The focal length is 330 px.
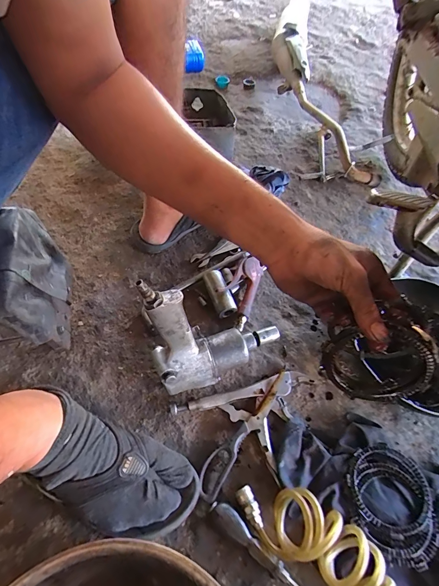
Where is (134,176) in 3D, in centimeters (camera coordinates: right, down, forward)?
(-9.6, -13.1, 36.7)

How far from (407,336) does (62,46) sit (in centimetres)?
41.9

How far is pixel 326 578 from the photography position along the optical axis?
1.219 feet

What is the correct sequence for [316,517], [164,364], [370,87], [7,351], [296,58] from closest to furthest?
[316,517]
[164,364]
[7,351]
[296,58]
[370,87]

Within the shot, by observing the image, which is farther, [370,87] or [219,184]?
[370,87]

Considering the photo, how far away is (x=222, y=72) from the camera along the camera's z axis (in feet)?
3.602

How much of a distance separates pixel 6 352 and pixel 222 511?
41.5 cm

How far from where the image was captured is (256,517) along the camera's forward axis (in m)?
0.416

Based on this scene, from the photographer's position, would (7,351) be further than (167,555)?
Yes

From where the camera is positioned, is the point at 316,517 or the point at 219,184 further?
the point at 316,517

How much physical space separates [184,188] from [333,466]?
0.415m

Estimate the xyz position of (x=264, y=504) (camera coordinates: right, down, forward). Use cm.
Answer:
(6.1, 28.5, 44.1)

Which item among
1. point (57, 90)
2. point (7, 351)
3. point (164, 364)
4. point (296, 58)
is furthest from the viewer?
point (296, 58)

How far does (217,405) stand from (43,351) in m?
0.302

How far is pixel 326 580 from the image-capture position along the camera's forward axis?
37.1 cm

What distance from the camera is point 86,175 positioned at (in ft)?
2.596

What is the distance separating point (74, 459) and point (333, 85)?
4.055 feet

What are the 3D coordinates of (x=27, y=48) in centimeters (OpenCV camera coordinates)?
(-17.9, -22.7, 30.3)

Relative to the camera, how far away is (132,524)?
394mm

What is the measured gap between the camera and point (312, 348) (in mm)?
585

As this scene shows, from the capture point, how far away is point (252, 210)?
1.071 feet

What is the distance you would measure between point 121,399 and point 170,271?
0.848 ft

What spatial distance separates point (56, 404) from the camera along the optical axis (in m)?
0.388
